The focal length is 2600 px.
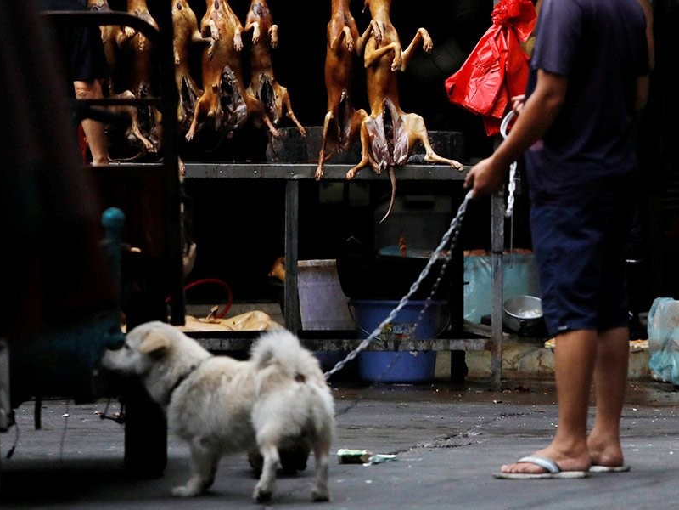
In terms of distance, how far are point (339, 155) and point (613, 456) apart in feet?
28.2

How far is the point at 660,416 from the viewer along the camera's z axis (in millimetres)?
15508

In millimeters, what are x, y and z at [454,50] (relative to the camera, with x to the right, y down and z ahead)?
(1070, -1898, 24176)

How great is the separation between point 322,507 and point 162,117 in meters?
2.12

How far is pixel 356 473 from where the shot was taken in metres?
10.6

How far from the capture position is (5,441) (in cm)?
1349

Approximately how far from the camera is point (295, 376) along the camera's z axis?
897 centimetres

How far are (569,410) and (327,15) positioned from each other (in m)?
14.9

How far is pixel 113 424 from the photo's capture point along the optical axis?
14956mm

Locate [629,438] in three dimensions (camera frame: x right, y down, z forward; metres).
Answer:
(1.46, 0.92, 13.06)

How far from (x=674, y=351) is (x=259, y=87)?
3571mm

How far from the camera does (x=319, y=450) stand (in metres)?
9.00

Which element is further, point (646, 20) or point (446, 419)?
point (446, 419)

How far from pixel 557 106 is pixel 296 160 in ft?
30.8

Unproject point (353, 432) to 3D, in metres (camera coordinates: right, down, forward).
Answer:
(0.07, 0.94, 13.86)

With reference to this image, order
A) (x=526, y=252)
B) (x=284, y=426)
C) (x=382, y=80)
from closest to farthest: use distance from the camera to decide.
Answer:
1. (x=284, y=426)
2. (x=382, y=80)
3. (x=526, y=252)

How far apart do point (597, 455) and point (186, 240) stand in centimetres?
224

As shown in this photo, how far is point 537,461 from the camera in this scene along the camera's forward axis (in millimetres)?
9558

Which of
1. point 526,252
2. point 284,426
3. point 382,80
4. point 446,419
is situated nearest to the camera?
point 284,426

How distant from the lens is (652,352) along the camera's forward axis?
1942cm

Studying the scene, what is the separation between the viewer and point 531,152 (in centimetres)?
975

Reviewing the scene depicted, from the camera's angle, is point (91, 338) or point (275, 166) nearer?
point (91, 338)
